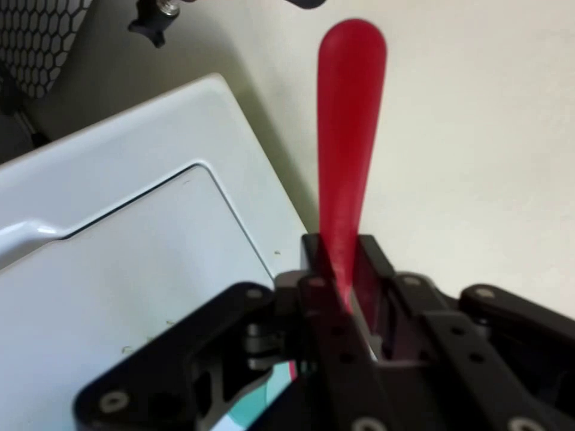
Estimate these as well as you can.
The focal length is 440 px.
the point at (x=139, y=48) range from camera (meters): 0.70
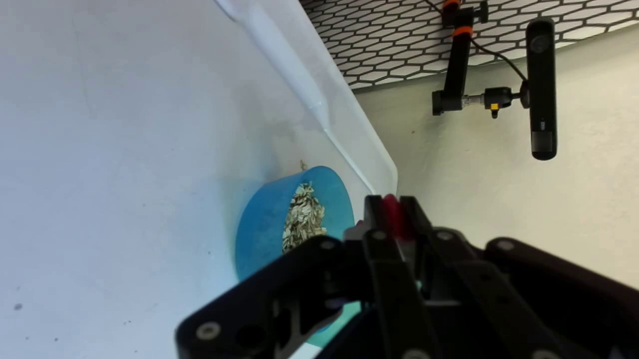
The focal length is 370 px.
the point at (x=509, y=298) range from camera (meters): 0.09
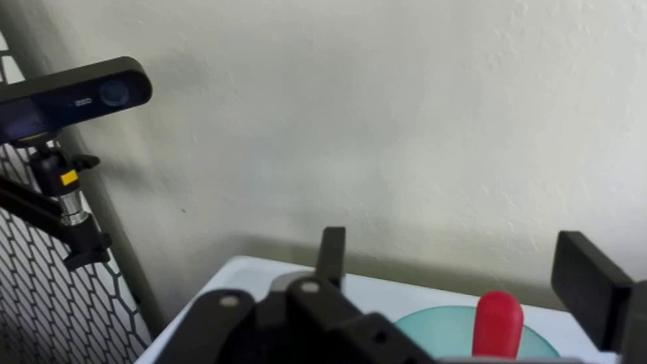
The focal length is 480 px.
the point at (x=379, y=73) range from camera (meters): 0.44
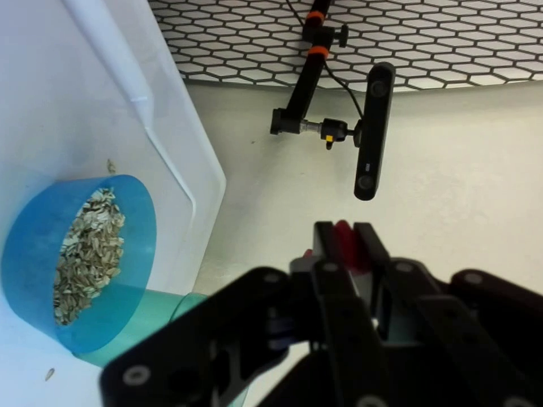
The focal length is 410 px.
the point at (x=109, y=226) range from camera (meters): 0.31
